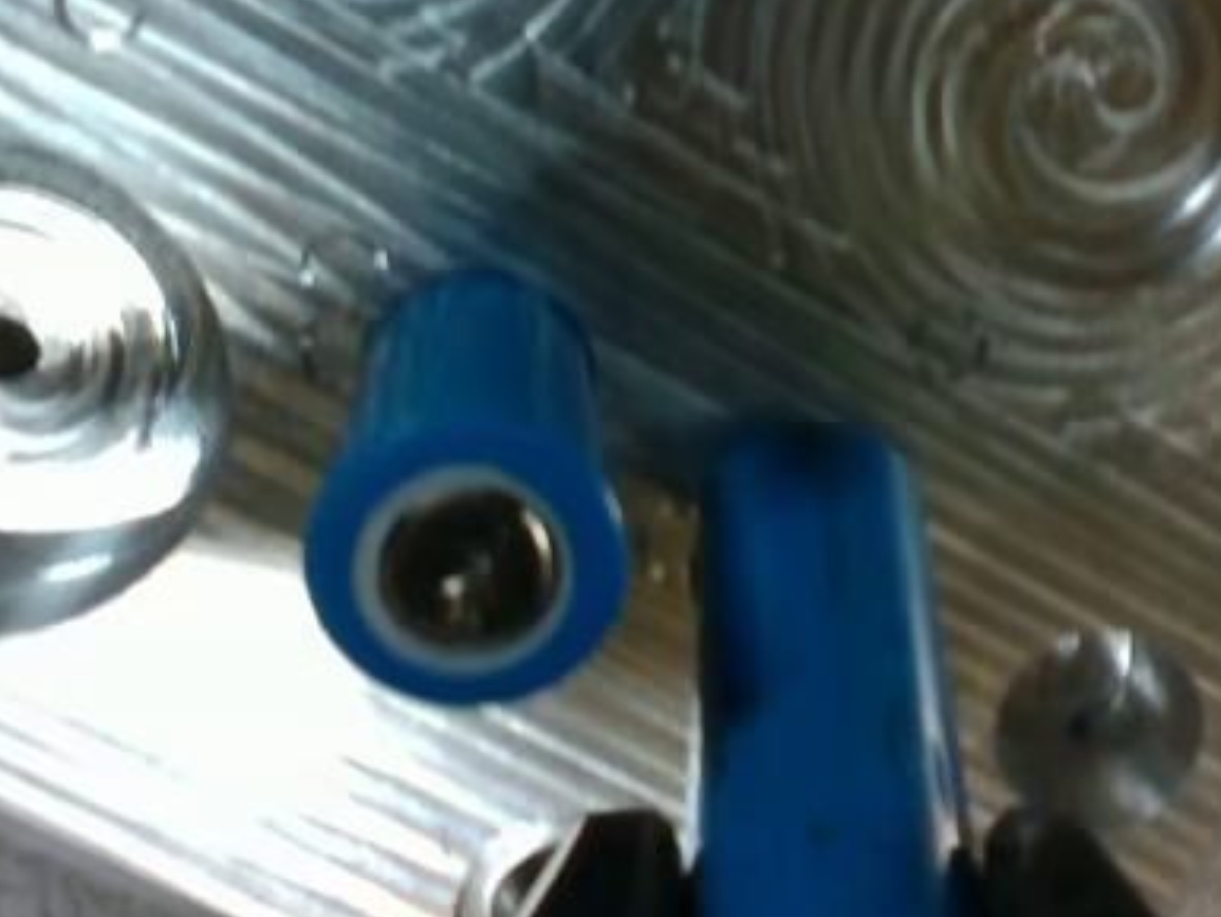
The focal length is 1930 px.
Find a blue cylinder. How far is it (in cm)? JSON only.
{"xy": [835, 870], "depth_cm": 9.8}
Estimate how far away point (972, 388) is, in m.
0.16
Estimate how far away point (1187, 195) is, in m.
0.16
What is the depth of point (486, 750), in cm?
15.8
